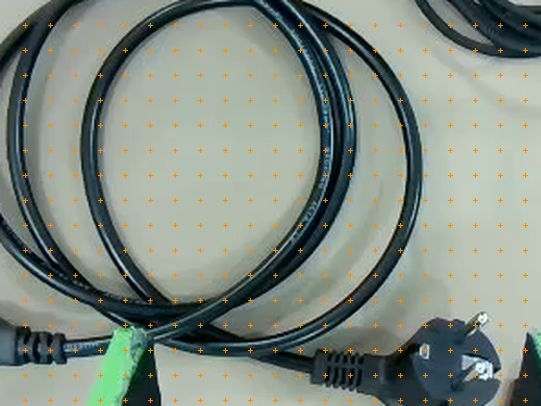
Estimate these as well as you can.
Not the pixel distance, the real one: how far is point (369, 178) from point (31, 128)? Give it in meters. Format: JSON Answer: {"answer_m": 0.138}
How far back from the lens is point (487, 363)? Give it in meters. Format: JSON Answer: {"answer_m": 0.223}
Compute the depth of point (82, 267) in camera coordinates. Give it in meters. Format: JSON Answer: {"answer_m": 0.247}
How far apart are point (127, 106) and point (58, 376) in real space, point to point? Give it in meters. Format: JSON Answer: {"answer_m": 0.110}
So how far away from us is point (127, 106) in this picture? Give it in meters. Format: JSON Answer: {"answer_m": 0.253}
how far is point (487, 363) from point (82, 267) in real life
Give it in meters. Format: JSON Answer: {"answer_m": 0.157}
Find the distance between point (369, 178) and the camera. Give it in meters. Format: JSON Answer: {"answer_m": 0.261}
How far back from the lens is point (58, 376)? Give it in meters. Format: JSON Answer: {"answer_m": 0.244}
